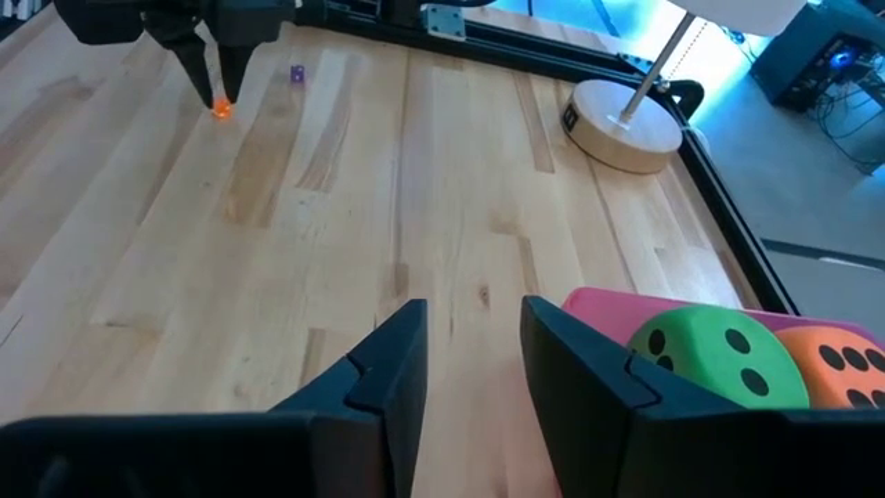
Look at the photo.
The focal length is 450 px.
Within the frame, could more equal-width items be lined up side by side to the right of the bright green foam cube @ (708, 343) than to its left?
No.

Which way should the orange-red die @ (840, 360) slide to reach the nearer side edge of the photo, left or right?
Right.

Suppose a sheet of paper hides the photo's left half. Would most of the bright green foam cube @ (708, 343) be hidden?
No.

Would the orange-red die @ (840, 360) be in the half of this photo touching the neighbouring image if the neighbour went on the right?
Yes.

